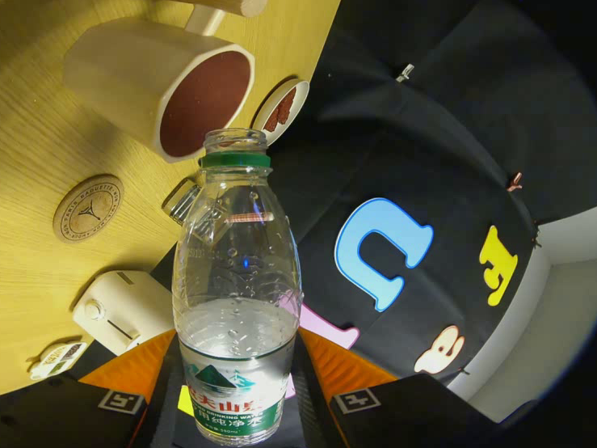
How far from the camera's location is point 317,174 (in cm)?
75.4

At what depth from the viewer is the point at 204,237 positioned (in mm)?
98

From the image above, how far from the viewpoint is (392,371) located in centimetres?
73.2

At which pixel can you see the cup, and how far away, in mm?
[157,82], 86 mm

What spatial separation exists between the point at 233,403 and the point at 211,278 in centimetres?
7.6

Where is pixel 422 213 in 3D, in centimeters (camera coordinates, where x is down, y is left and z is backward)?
(-3.6, -41.8, -81.4)

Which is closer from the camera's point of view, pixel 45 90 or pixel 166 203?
pixel 45 90

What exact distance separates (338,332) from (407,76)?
101.8 cm

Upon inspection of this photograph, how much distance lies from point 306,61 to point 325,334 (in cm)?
81.9

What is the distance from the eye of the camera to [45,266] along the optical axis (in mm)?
171

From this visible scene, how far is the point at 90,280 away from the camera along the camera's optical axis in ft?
0.896

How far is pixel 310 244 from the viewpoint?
71.6 centimetres

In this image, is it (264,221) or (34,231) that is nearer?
(264,221)

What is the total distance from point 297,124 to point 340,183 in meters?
0.249

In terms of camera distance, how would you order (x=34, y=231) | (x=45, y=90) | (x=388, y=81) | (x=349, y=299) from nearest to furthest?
1. (x=45, y=90)
2. (x=34, y=231)
3. (x=349, y=299)
4. (x=388, y=81)

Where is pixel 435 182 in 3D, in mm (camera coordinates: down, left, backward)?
(-163, -501, -849)

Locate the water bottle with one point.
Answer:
[236, 292]

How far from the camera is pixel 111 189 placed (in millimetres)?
220

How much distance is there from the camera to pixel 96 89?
91mm
